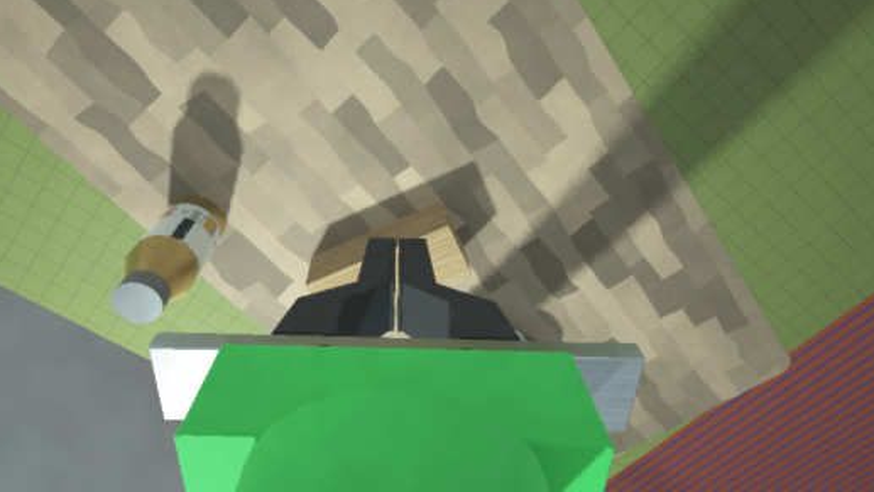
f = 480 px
Aiming the tool tip at the point at (781, 76) without moving forward requires 27.7 centimeters to the right and 3.2 centimeters up.
To be level with the block, the gripper must still advance 17.9 centimeters.
In the camera picture, the vertical way to aim at the point at (729, 44) is up.
Counting only the direction the gripper points, the bottle is ahead of the jaw tips by 11.0 centimeters.
The axial distance from the jaws to the point at (781, 76) is 20.7 centimeters.
Relative to the gripper, the bottle is on the left.
Along the tool axis, the point at (729, 44) sits beyond the tool tip by 20.5 centimeters.
